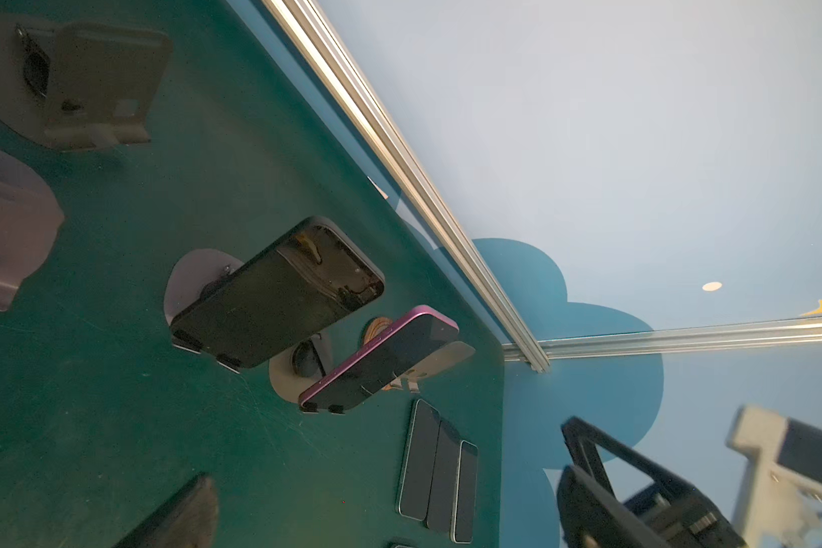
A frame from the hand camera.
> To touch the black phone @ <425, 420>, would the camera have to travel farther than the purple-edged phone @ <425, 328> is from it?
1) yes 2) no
1
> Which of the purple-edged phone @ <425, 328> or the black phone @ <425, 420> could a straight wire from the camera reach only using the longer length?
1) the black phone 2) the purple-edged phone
1
